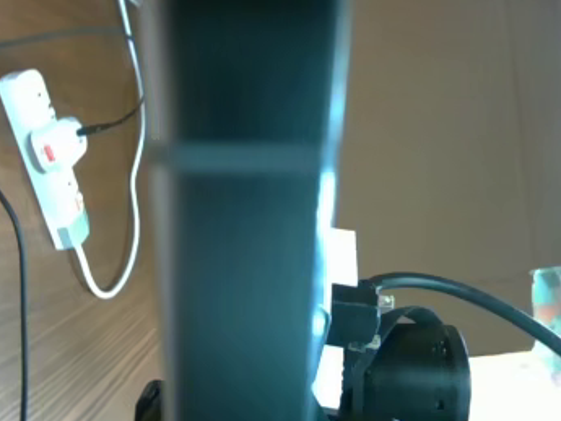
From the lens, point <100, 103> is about 75.2 cm away.
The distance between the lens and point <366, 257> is 98.4 cm.
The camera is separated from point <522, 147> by 93.8 cm.
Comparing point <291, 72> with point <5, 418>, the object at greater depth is point <5, 418>.
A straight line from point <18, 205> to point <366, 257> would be 62.6 cm long.
